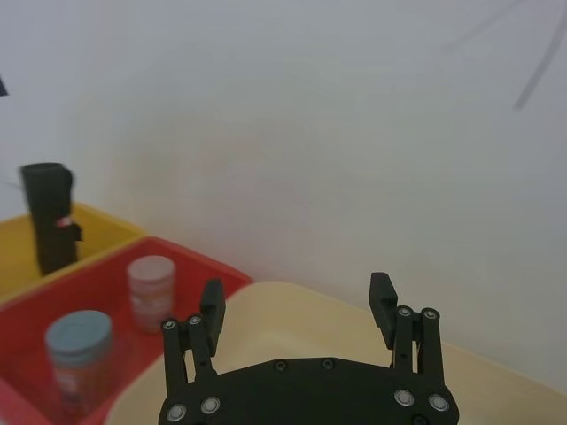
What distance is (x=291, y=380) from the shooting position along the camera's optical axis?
10.8 cm

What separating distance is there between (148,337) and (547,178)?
1.437ft

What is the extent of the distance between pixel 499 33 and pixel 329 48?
156mm

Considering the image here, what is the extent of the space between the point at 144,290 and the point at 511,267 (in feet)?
1.263

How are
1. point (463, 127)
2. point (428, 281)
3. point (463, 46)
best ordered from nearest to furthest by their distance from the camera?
point (463, 46), point (463, 127), point (428, 281)

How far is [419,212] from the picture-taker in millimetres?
383

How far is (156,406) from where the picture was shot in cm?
29.2

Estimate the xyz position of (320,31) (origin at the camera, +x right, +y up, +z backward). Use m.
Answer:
(0.037, 0.190, -0.364)

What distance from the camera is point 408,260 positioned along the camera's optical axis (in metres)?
0.410

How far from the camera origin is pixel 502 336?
0.382 meters

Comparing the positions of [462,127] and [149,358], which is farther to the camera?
[149,358]

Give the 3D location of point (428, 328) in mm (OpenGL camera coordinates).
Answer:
(60, -49, -145)

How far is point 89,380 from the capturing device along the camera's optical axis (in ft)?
0.977

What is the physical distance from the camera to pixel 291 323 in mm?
422

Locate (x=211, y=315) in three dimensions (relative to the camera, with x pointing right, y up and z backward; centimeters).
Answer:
(-3.4, -4.7, -15.8)

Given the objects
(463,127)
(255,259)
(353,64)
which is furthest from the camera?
(255,259)

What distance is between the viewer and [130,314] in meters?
0.425

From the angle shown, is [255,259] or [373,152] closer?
[373,152]

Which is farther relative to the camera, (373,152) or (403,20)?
(373,152)

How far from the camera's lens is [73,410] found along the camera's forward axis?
30.4cm

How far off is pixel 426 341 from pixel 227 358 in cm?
29.1

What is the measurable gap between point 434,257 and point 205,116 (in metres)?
0.341

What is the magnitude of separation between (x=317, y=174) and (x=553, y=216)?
0.786 feet
